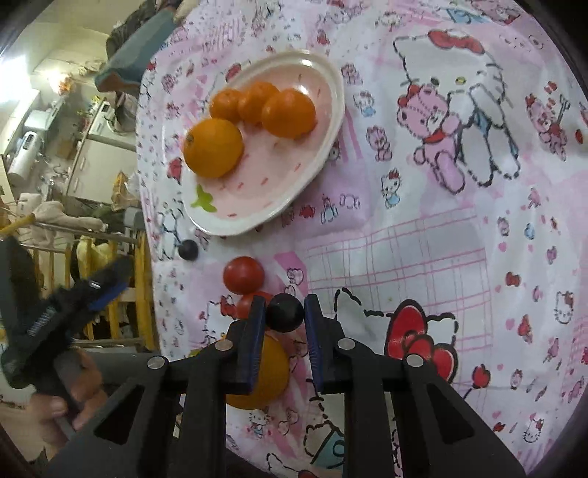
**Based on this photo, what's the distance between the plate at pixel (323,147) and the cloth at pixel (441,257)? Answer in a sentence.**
The vector from the plate at pixel (323,147) to the cloth at pixel (441,257) has a length of 0.096 m.

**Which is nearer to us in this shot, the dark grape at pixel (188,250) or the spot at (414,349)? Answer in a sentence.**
Between the dark grape at pixel (188,250) and the spot at (414,349), the one more in the foreground is the spot at (414,349).

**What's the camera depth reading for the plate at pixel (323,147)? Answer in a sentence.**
From the lens, the plate at pixel (323,147) is about 0.134 m away.

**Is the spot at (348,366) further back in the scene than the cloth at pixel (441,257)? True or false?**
false

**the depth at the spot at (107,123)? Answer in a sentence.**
From where the picture was taken, the spot at (107,123) is about 1.672 m away.

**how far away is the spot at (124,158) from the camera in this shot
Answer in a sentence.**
The picture puts the spot at (124,158) at a depth of 1.957 m.

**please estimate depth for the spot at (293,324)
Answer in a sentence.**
The spot at (293,324) has a depth from the camera of 0.114 m.

